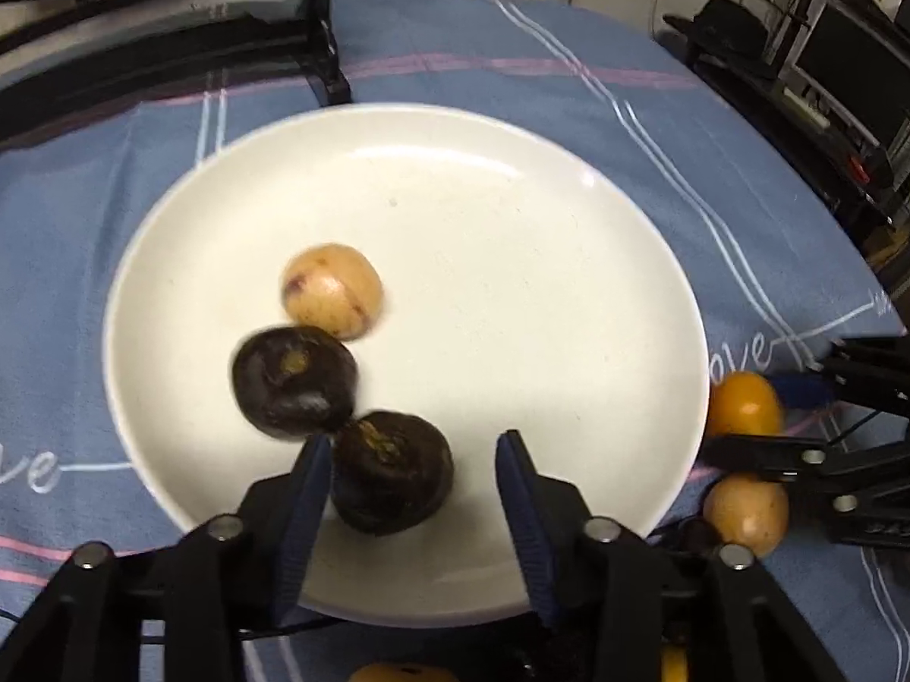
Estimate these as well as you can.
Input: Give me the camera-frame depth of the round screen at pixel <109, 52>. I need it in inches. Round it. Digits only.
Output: 10
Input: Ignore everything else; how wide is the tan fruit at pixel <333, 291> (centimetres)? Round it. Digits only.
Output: 4
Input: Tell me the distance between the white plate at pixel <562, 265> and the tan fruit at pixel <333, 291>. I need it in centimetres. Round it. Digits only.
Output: 12
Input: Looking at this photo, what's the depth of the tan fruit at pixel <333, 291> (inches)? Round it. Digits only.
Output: 7
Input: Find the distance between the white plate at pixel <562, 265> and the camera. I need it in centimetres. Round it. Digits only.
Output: 23
